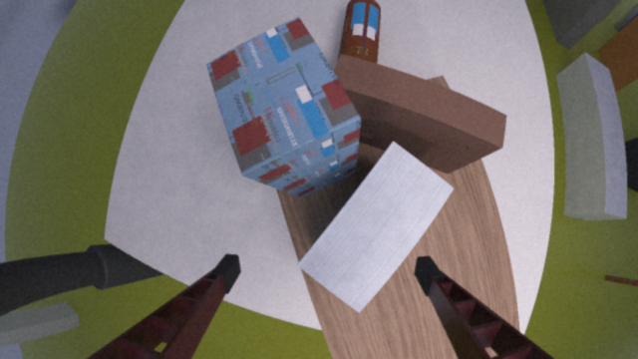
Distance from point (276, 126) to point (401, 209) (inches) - 4.8 inches
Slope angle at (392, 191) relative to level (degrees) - 0 degrees
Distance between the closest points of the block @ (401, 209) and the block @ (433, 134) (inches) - 0.8 inches
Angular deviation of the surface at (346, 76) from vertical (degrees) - 90 degrees
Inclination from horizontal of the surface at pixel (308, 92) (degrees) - 0 degrees
